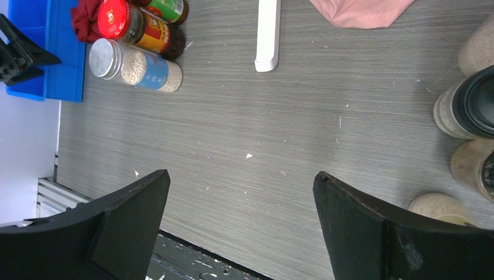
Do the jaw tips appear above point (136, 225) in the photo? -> yes
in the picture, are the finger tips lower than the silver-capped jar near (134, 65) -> yes
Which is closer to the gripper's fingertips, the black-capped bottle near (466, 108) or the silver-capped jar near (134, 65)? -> the black-capped bottle
